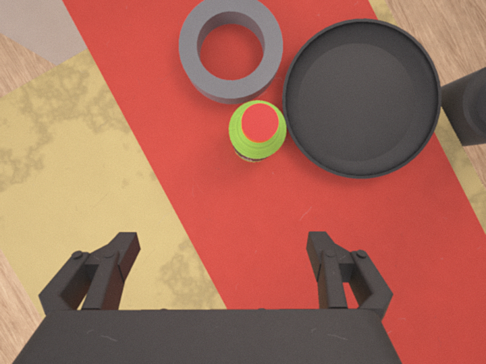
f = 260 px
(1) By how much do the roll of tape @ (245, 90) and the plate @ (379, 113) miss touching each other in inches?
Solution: 0.4 in
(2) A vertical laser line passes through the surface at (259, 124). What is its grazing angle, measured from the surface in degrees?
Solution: 90 degrees
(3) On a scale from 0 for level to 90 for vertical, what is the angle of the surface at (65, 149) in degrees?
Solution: 0 degrees
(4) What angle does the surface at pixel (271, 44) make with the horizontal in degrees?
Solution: 0 degrees
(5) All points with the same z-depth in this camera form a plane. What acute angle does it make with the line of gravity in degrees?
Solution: 88 degrees
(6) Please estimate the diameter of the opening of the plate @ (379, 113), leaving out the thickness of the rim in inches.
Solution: 6.9 in
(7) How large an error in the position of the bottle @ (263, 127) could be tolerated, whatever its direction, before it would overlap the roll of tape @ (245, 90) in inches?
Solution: 0.8 in
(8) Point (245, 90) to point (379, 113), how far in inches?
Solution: 6.4 in
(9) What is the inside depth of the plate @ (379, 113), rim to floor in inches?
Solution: 0.6 in
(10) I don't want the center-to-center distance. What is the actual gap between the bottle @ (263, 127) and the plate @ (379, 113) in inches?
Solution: 0.5 in
